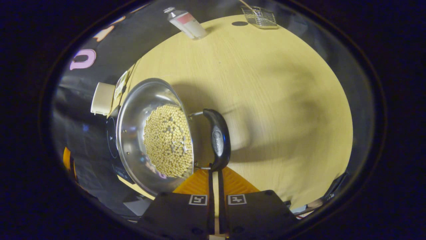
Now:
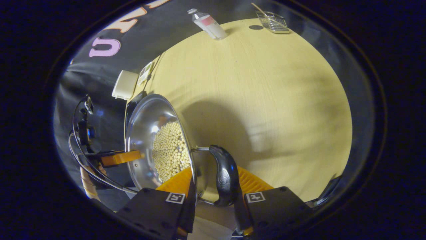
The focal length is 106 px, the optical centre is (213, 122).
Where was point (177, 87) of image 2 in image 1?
hidden
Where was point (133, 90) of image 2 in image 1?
[111, 104]
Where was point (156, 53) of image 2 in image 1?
[131, 61]
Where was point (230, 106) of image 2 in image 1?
hidden
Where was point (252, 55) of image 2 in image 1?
[239, 55]
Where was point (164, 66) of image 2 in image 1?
[139, 75]
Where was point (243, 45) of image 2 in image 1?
[227, 43]
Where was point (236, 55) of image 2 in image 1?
[220, 56]
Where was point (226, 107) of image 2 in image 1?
hidden
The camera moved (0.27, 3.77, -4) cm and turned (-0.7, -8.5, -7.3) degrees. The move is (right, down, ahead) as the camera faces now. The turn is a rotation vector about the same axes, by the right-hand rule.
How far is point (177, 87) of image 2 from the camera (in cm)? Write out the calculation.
Same point in image 1: hidden, so can't triangulate
Depth ≈ 32.2 cm
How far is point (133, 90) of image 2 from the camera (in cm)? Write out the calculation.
Same point in image 1: (111, 104)
Lens distortion: too large to triangulate
Depth ≈ 58.1 cm
